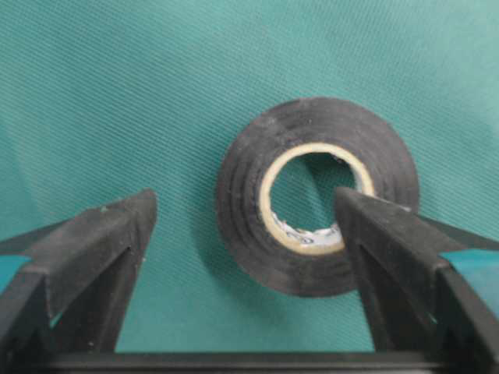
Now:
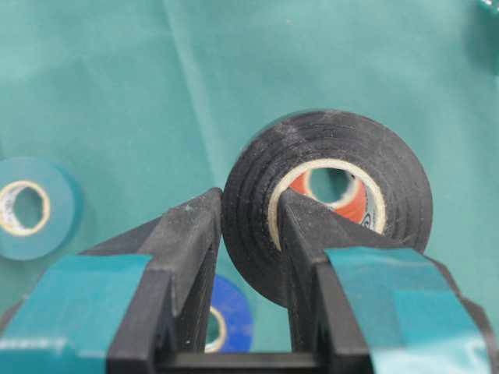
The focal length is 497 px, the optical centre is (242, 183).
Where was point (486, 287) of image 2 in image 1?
out of view
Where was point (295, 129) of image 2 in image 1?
moved
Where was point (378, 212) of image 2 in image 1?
moved
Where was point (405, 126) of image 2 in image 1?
out of view
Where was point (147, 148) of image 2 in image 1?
out of view
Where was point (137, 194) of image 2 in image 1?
out of view
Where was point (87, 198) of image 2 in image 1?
out of view
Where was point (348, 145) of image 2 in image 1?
moved
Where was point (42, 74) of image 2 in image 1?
out of view
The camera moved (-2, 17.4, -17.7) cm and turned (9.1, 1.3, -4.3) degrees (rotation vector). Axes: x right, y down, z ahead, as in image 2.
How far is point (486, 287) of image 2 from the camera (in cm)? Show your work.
Match in image 1: out of view, so can't triangulate
Estimated depth ≈ 35.1 cm
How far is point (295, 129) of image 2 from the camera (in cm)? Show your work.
Match in image 1: it moved, so can't triangulate
Estimated depth ≈ 14.3 cm
